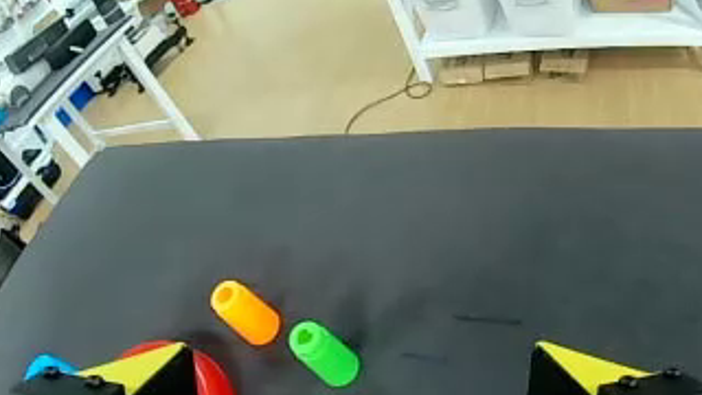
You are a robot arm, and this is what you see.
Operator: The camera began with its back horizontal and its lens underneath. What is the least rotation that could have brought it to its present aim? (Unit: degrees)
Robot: 49
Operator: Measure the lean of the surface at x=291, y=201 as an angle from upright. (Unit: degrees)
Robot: 90
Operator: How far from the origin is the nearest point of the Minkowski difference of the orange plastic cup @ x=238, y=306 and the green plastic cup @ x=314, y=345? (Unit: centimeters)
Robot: 6.0
